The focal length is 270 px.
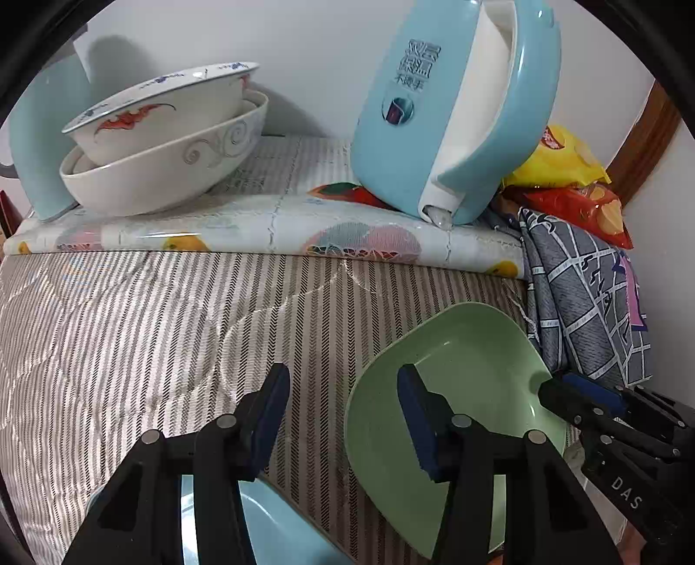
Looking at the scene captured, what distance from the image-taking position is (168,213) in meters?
0.16

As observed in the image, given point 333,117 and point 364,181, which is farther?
point 333,117

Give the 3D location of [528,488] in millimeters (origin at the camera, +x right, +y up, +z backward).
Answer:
(50, -50, -46)

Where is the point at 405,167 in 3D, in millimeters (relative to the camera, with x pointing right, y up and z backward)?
(47, 101, -179)

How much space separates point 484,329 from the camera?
158mm

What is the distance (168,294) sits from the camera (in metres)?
0.15

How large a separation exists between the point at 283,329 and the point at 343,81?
274 millimetres

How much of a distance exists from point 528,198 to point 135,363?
403 mm

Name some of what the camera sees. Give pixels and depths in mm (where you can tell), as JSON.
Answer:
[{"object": "raised fruit-print cloth", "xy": [260, 226], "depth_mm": 161}, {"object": "pale green plate", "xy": [478, 391], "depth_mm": 154}, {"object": "light blue kettle", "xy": [451, 114], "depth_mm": 132}, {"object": "light blue plate", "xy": [278, 535]}]

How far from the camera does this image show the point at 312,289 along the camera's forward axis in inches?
6.89

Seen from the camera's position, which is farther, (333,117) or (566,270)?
(333,117)

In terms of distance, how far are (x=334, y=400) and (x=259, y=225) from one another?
116 millimetres

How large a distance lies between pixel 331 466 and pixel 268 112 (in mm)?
347

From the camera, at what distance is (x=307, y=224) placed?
166mm

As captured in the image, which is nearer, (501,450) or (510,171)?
(501,450)

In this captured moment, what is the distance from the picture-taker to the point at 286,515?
0.08m

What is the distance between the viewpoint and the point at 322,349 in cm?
15.6

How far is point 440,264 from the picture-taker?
18.9 centimetres
